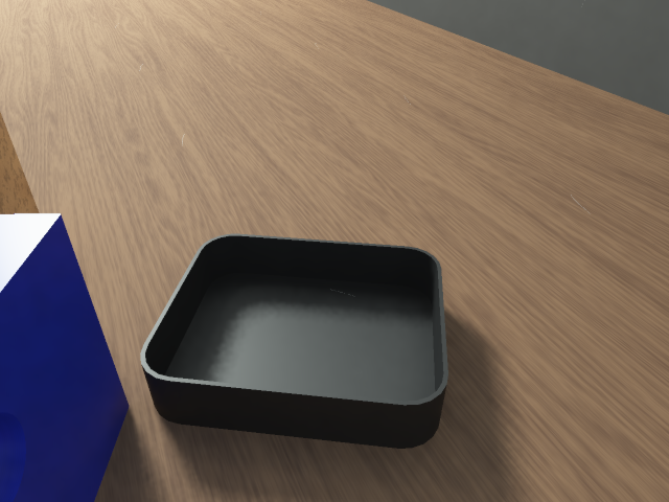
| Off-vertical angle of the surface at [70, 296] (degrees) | 0 |
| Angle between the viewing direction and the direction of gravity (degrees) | 54 |
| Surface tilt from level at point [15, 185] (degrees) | 90 |
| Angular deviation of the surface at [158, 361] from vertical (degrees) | 0 |
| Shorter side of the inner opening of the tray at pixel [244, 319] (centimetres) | 10.3 |
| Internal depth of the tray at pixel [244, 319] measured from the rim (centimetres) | 2.7 |
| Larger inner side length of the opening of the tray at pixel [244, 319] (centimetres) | 12.6 |
